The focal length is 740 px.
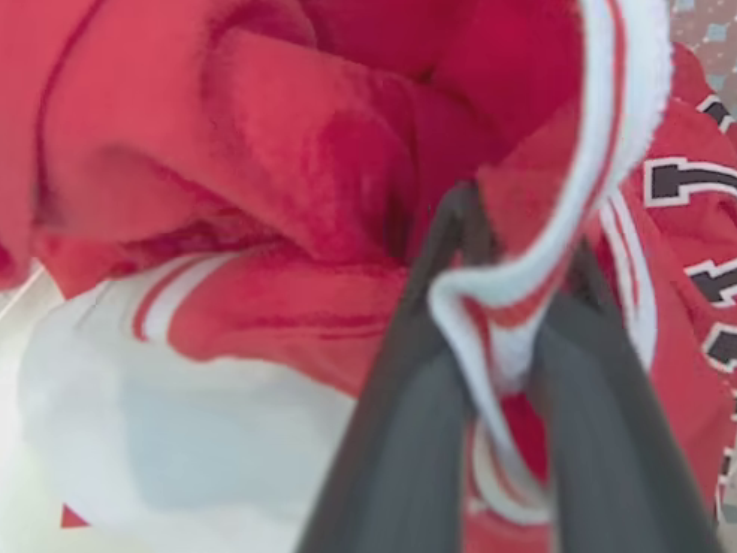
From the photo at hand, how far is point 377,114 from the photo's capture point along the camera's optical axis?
0.374ft

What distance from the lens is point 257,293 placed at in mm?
124

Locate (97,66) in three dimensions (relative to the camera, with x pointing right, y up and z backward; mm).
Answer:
(-34, 27, -99)

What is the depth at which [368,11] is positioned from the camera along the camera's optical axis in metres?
0.124

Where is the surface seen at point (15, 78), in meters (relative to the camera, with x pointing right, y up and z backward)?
(-0.044, 0.025, -0.099)

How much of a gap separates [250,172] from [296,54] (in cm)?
1.9

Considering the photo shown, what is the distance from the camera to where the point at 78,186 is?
10.8 centimetres

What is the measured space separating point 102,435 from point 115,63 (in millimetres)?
133

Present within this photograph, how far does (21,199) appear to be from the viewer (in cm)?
10.9

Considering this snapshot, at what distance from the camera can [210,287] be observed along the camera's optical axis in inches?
5.07

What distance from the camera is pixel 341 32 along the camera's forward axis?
128 mm

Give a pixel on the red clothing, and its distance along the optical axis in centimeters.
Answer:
(226,114), 10.3 centimeters

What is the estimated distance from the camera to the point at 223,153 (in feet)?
0.341
